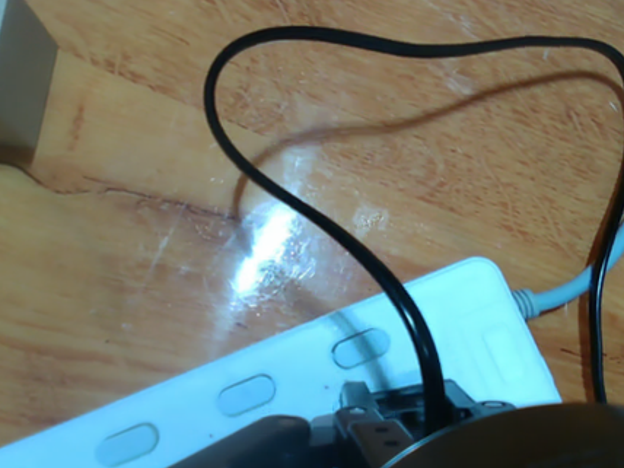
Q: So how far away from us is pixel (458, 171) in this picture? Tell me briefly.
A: Pixel (458, 171) is at a depth of 27.7 centimetres.
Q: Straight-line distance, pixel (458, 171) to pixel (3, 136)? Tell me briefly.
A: From pixel (458, 171) to pixel (3, 136) it is 18.5 centimetres.
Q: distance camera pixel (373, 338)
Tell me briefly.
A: From the viewpoint of this photo, pixel (373, 338) is 22.6 centimetres away.
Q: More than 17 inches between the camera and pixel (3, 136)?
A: no
